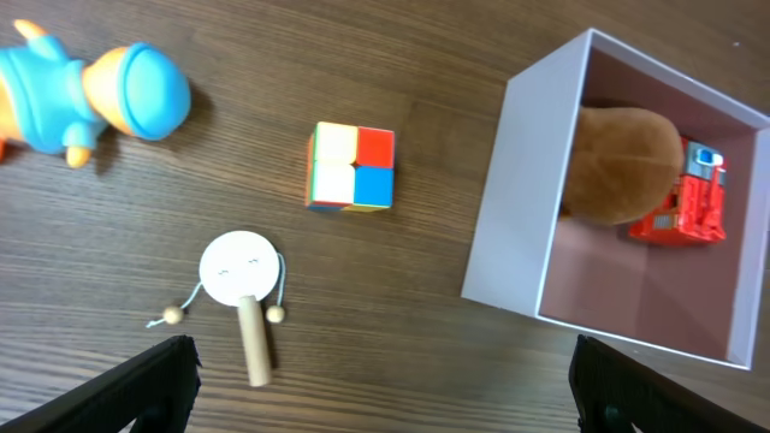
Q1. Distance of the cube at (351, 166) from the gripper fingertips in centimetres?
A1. 16.4

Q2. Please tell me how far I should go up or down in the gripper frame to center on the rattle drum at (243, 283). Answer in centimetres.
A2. down by 8.2

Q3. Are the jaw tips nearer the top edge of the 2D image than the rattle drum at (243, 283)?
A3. no

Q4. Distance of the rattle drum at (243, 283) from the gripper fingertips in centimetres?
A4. 19.0

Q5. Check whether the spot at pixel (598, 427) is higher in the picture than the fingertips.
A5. no

